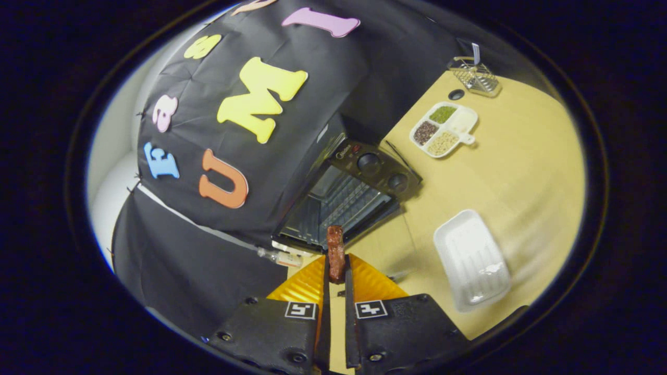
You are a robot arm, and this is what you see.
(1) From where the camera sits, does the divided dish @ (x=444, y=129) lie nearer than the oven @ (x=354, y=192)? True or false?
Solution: true
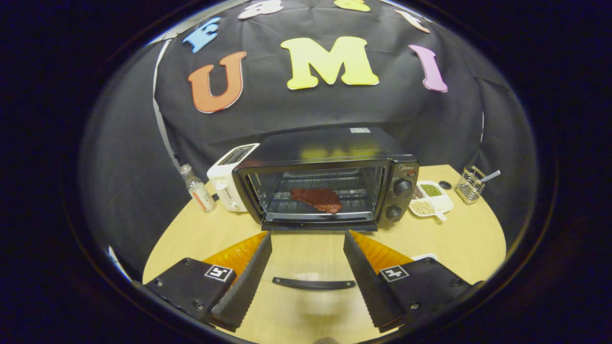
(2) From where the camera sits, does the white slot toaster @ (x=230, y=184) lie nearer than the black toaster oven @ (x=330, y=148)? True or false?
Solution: false
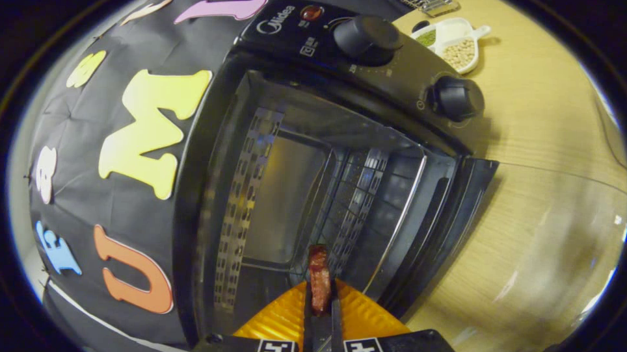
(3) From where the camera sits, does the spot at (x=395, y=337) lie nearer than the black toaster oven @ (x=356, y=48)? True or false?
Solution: true
